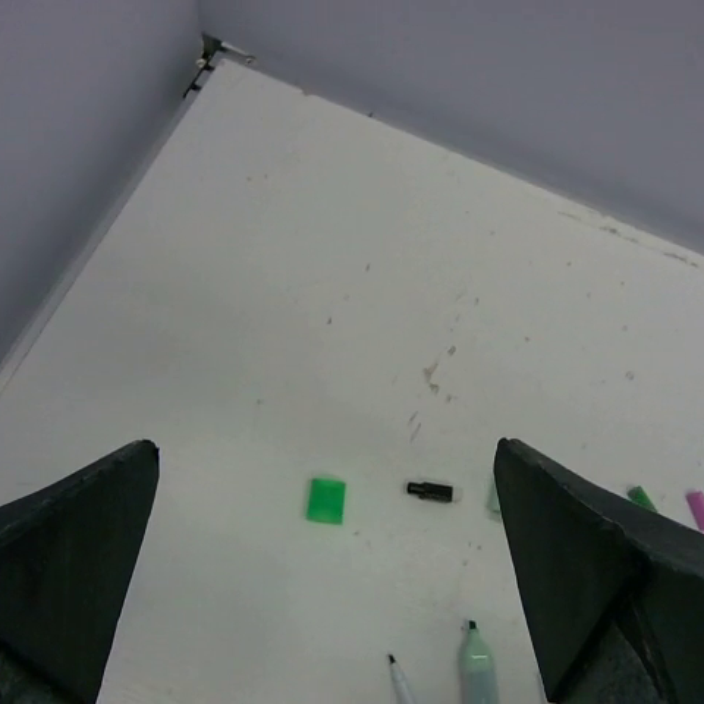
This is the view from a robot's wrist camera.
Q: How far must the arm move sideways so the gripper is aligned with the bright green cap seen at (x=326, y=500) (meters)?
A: 0.020 meters left or so.
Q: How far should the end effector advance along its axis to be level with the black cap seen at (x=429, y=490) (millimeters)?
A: Around 132 millimeters to go.
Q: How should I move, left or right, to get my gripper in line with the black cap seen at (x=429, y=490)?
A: Right, I think.
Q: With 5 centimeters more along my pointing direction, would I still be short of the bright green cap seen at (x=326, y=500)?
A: Yes
